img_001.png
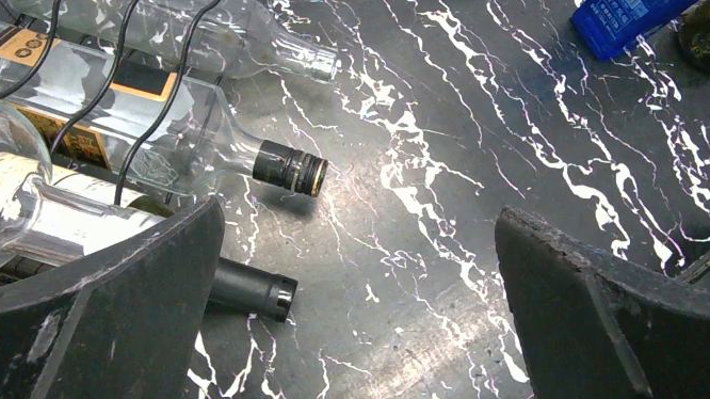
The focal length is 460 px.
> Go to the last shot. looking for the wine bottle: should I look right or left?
left
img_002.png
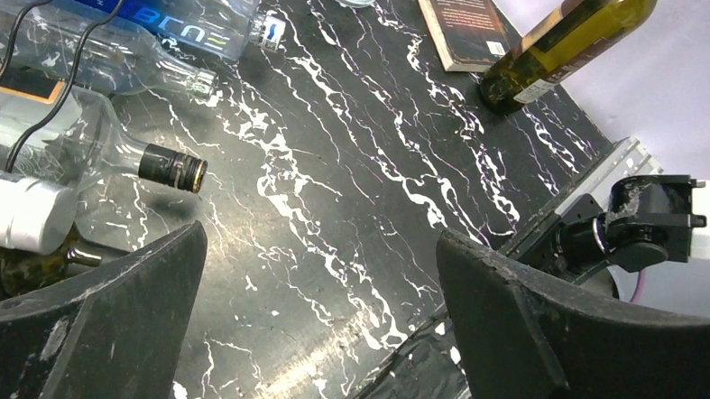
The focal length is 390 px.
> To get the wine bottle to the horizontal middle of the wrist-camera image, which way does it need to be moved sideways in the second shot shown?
right
